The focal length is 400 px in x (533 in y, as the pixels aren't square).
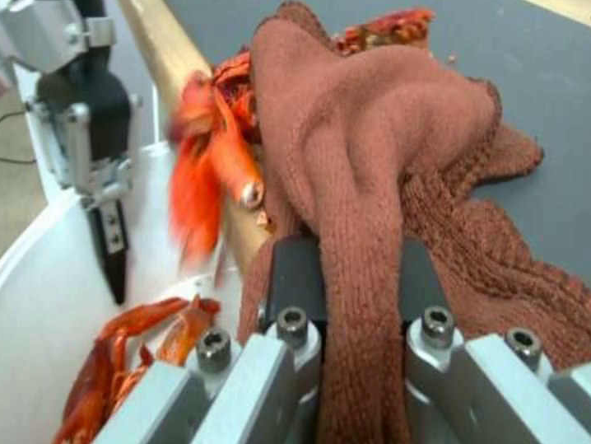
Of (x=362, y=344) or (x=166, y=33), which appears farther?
(x=166, y=33)

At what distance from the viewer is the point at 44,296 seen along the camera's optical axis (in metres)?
0.251

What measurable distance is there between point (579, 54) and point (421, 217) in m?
0.317

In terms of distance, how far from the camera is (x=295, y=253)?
11.7 centimetres

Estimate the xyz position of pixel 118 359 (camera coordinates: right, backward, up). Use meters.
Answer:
(-0.121, -0.278, -0.071)

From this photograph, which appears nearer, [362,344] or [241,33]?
[362,344]

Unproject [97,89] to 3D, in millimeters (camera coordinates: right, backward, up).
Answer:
(-120, -243, 60)

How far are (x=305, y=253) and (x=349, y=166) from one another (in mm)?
24

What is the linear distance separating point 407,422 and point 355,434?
0.014 metres

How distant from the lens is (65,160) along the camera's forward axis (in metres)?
0.271

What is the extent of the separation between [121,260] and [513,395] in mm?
279

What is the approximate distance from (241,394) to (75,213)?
0.787 feet

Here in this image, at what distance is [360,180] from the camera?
0.396ft

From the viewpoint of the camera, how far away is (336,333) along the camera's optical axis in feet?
0.306

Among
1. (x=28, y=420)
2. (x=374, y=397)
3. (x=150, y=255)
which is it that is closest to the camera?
(x=374, y=397)

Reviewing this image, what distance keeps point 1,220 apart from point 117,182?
49.91 inches

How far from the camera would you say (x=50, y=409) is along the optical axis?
0.811 ft

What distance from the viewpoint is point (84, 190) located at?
25.9 centimetres

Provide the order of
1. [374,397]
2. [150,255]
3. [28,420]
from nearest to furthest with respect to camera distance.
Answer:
[374,397]
[28,420]
[150,255]

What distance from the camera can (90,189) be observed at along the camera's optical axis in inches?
10.17

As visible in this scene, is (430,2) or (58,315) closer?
(58,315)

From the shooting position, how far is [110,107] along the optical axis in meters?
0.246

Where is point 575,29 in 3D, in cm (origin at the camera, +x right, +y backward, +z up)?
(29.3, -40.4, 15.1)
